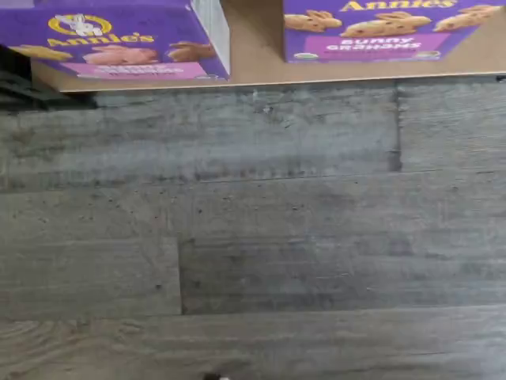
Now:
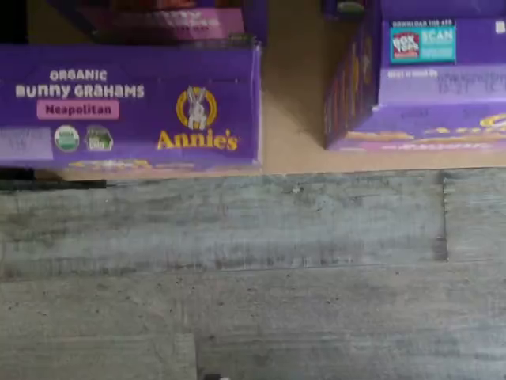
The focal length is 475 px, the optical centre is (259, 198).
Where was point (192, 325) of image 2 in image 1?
[175, 230]
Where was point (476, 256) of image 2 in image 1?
[427, 167]
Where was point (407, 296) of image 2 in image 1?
[365, 203]
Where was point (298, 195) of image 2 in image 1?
[268, 114]
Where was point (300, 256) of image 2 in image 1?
[269, 168]
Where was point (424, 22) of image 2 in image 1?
out of view
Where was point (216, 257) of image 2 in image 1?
[195, 170]
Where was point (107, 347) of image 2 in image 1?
[100, 250]
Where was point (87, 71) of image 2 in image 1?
out of view
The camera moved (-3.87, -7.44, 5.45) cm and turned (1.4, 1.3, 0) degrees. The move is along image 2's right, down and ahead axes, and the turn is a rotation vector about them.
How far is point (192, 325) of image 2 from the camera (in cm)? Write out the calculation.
In image 1: (175, 230)
Lens distortion: small
With the camera's turn undone = (175, 230) rotated by (-1.4, -1.3, 0) degrees = (164, 242)
Disparity in y = 242 - 325 = -83 px
Pixels from centre = 242 - 198 = 44 px
Depth = (focal length * move down - pixels from centre * move ahead) / disparity = (475 * (-7.44) - 44 * 5.45) / (-83) = (-3534 - 239.8) / (-83) = -3773.8 / (-83) = 45.5 cm
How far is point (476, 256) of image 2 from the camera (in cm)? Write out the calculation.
In image 1: (427, 167)
Lens distortion: small
With the camera's turn undone = (427, 167) rotated by (-1.4, -1.3, 0) degrees = (415, 179)
Disparity in y = 179 - 256 = -77 px
Pixels from centre = 179 - 198 = -19 px
Depth = (focal length * move down - pixels from centre * move ahead) / disparity = (475 * (-7.44) - (-19) * 5.45) / (-77) = (-3534 - (-103.55)) / (-77) = -3430.45 / (-77) = 44.6 cm
